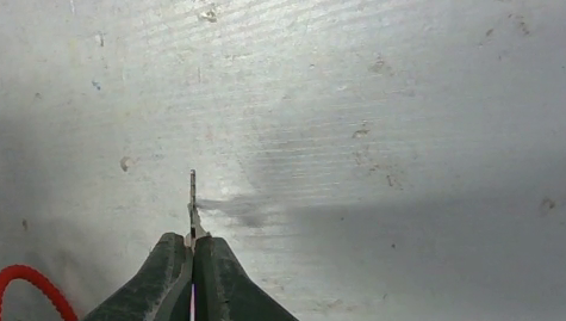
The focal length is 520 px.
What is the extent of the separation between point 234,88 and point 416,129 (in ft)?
0.190

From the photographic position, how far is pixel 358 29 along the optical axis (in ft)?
0.519

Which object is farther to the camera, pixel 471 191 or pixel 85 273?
pixel 85 273

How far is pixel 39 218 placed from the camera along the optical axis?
207mm

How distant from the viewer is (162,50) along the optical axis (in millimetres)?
175

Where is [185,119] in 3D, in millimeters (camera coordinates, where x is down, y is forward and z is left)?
(-14, 179, 34)

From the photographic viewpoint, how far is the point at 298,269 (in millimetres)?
180

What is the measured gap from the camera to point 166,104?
0.180 meters

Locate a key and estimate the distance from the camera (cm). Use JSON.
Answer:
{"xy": [194, 214], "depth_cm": 18.1}

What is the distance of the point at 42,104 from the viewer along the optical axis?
0.636ft

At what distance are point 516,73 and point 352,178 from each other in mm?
53

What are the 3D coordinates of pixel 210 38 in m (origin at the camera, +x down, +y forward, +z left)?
(-0.040, 0.170, 0.024)

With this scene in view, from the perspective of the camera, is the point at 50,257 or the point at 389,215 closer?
the point at 389,215

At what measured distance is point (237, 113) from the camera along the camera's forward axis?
0.569 feet

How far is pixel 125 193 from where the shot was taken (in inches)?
7.58

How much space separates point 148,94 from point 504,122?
0.112 meters

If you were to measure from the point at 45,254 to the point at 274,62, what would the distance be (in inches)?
5.13
